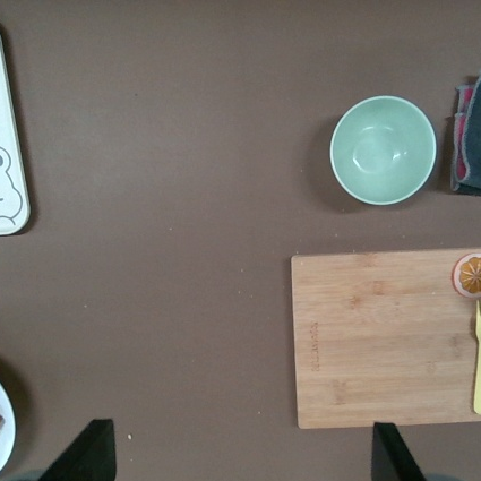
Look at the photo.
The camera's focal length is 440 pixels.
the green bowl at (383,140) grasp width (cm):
11.7
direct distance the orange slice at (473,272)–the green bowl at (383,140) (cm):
20.1
